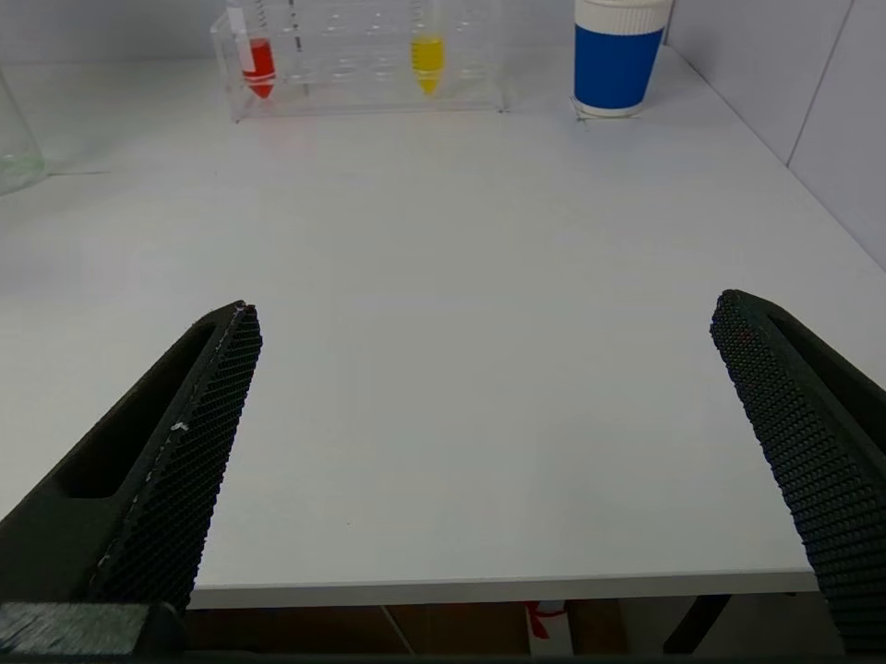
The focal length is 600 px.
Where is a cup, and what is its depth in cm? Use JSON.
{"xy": [622, 58], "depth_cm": 45.9}
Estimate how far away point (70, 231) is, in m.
0.390
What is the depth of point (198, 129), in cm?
50.4
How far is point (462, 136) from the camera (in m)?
0.478
